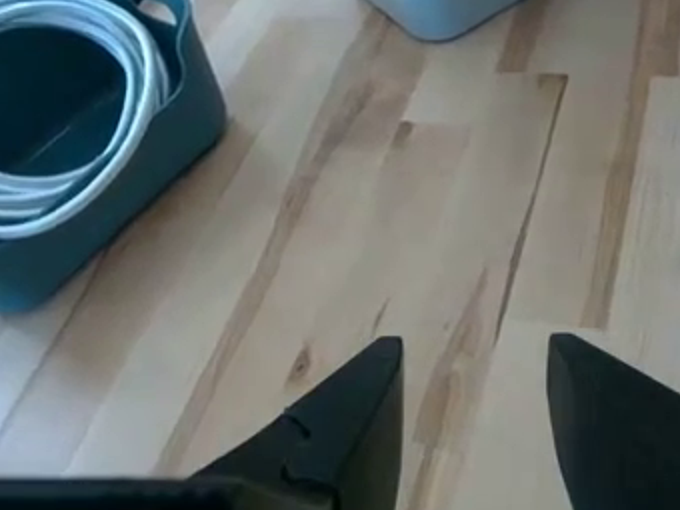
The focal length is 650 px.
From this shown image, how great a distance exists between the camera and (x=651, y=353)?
0.816 ft

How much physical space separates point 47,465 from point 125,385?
47mm

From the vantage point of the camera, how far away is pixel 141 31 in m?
0.365

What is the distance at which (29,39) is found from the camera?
1.411ft

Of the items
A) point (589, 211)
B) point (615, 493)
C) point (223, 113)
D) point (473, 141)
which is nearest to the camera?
point (615, 493)

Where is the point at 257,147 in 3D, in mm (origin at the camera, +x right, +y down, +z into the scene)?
(-49, -65, 397)

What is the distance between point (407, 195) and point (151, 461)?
17.5cm

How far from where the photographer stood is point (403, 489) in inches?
9.91

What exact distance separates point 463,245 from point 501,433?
9.4 cm

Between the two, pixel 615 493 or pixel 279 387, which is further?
pixel 279 387

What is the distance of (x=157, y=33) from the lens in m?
0.393

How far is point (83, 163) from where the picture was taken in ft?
1.442

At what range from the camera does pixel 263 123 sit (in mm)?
410

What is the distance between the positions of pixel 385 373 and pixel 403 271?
224 millimetres

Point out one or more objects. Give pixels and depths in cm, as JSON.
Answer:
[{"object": "white coil", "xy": [7, 91], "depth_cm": 43.6}]

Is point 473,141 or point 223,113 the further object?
point 223,113

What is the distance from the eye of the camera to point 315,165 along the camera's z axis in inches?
14.70

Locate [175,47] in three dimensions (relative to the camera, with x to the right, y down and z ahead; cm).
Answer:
(-9.4, -12.1, 38.5)
